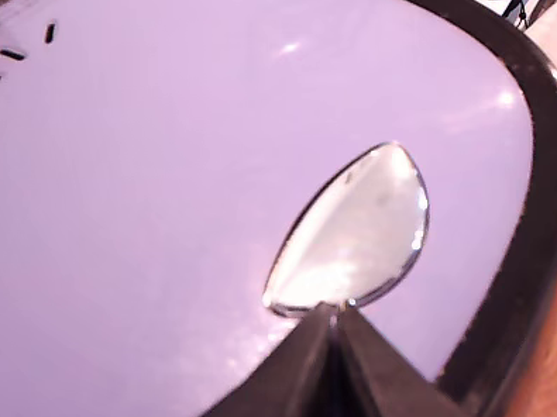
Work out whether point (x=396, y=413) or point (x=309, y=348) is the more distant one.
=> Point (x=309, y=348).
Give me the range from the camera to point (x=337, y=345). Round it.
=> About 5 in.
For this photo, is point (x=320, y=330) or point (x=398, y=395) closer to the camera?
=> Point (x=398, y=395).
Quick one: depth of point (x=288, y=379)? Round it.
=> About 4 in.
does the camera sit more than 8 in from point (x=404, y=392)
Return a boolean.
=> False
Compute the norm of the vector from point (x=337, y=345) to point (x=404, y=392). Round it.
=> About 1 in.
